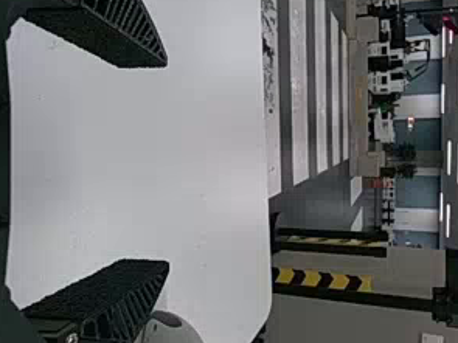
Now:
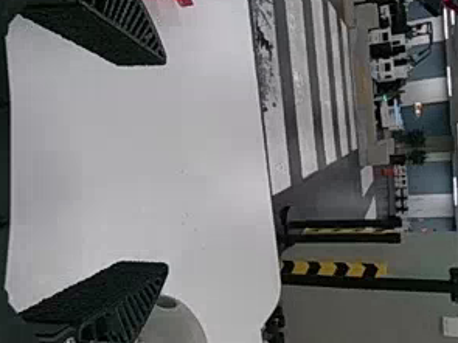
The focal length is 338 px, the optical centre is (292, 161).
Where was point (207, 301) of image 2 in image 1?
[204, 317]
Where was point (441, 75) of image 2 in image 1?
[436, 92]
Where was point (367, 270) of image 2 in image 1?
[350, 283]
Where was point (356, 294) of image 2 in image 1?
[338, 306]
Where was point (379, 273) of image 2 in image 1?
[362, 287]
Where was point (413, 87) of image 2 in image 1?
[407, 101]
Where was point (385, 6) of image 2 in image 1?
[386, 21]
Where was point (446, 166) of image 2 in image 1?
[434, 182]
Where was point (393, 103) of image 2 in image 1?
[387, 116]
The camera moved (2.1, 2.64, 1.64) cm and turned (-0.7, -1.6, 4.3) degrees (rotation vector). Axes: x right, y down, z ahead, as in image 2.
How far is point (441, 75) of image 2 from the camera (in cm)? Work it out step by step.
In image 1: (436, 92)
Lens distortion: small
Corrected for the turn = (436, 92) rotated by (0.7, 1.6, -4.3) degrees = (442, 76)
Parallax in x = 442 − 441 = 1 px, too small to triangulate
Depth ≈ 1305.2 cm
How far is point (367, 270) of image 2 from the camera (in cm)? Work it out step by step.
In image 1: (350, 283)
Lens distortion: small
Corrected for the turn = (350, 283) rotated by (0.7, 1.6, -4.3) degrees = (368, 274)
Parallax in y = 274 − 270 = 4 px, too small to triangulate
Depth ≈ 217.4 cm
